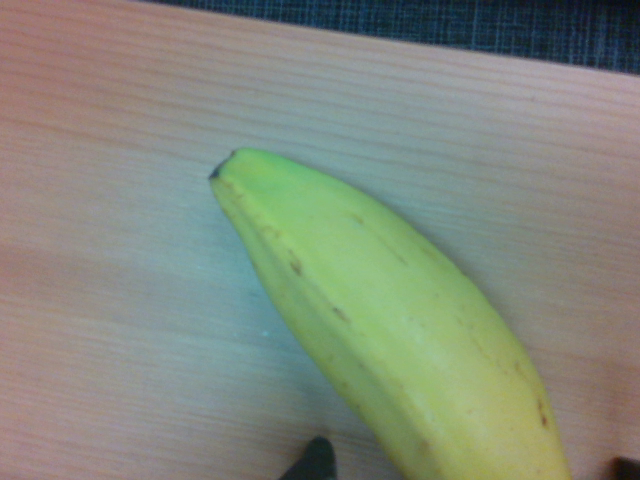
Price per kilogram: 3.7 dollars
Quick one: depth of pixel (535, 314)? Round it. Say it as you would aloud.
Fourteen centimetres

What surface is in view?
A light wooden tabletop.

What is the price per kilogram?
The price is 3.7 dollars per kilogram.

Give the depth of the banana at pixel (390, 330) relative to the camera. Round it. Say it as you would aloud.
Eleven centimetres

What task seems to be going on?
The gripper seems to be approaching a banana, perhaps to pick it up.

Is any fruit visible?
Yes, there is a banana.

